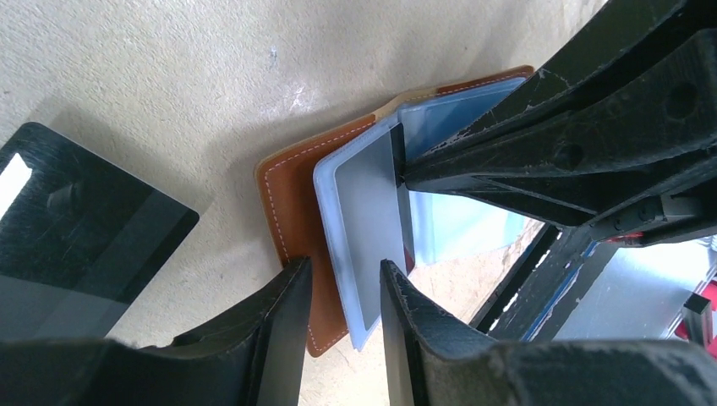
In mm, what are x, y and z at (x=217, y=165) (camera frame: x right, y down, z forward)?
(-56, -16, 140)

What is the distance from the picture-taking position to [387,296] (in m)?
0.107

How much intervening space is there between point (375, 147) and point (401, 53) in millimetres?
47

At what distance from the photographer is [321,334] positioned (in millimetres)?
162

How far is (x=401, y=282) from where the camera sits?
0.367 ft

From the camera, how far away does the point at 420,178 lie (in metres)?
0.163

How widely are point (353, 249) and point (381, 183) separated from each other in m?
0.033

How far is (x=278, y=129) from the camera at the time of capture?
0.147m

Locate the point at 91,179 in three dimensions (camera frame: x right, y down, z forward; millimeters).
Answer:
(-82, -8, 108)

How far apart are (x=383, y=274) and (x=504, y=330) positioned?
9.25 inches

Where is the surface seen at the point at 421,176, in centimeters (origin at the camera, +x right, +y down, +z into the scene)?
(2.5, -1.3, 16.2)

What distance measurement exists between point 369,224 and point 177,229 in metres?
0.074

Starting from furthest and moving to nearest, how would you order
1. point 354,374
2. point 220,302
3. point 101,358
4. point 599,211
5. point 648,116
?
point 354,374
point 220,302
point 599,211
point 648,116
point 101,358

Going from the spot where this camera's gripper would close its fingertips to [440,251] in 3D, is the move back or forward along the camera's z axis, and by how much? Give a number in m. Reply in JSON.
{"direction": "forward", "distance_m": 0.055}

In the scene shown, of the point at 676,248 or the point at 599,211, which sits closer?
the point at 599,211

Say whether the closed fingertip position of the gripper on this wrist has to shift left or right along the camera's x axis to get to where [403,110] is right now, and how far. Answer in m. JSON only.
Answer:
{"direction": "right", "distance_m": 0.026}

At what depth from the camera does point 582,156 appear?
0.107m

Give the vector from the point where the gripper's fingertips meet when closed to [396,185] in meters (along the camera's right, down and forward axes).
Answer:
(0.023, -0.034, 0.023)

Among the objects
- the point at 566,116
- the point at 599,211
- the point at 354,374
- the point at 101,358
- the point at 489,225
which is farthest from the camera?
the point at 354,374

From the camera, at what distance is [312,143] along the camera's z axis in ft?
0.449

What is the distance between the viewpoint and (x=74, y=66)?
107mm

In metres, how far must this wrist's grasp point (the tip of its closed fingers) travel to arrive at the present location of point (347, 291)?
0.011

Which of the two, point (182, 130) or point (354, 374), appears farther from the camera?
point (354, 374)

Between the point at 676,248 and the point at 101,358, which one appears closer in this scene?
the point at 101,358

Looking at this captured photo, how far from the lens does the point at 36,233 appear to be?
0.106m

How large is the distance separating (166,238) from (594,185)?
15.8cm

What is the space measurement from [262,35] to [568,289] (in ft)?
1.118
